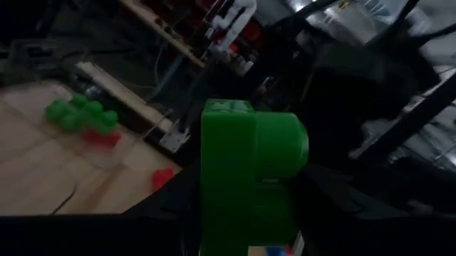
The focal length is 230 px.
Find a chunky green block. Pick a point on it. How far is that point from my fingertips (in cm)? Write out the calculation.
Where the fingertips would meet: at (251, 170), depth ≈ 11.0 cm
Chunky green block: at (254, 141), depth ≈ 7.9 cm
Ahead = object depth - fingertip depth = 7.9 - 11.0 = -3.1 cm
Right of the fingertips ≈ -0.2 cm
Down from the fingertips ≈ -1.5 cm
Total distance = sqrt(ahead^2 + right^2 + down^2) = sqrt((-3.1)^2 + (-0.2)^2 + (-1.5)^2) = 3.4 cm
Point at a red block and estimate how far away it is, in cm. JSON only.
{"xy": [92, 137], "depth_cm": 45.2}
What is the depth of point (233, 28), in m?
2.439
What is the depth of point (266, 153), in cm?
8.3
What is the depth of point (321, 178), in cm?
8.1
